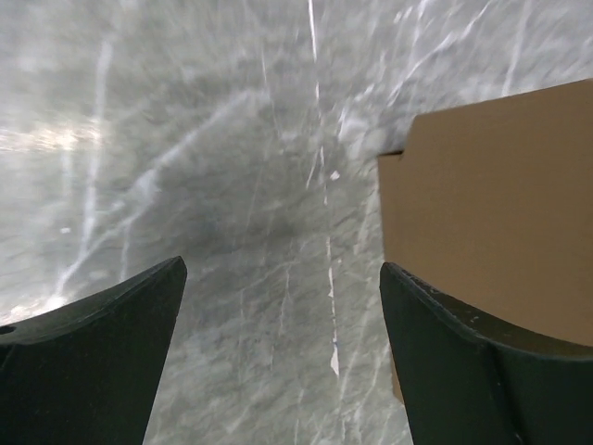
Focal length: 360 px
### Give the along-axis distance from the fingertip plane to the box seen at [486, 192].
approximately 0.048m

